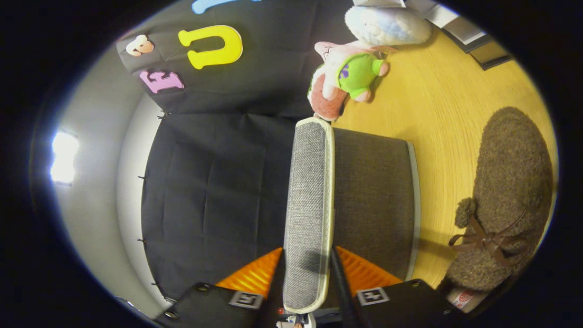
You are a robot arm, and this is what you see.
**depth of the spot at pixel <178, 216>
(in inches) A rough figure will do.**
38 inches.

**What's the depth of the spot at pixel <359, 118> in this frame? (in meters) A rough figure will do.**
0.45 meters.

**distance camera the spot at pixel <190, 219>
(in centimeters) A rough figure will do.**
96 centimeters.

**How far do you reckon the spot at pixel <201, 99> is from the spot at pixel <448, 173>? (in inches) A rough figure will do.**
52 inches.

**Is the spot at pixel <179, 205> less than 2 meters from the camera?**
Yep.

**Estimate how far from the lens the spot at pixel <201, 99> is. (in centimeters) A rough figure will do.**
102 centimeters.

